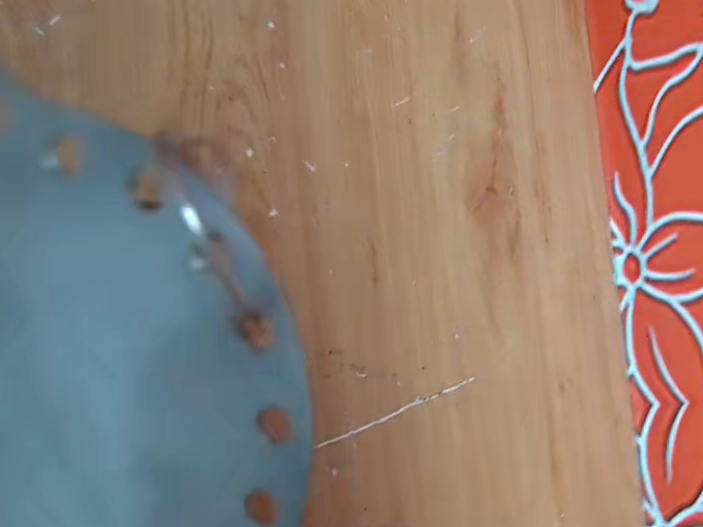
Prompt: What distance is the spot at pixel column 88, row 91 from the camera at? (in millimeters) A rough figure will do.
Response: 296

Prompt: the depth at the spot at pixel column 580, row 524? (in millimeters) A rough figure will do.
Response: 441

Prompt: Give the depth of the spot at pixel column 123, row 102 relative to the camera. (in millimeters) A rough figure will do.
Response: 302

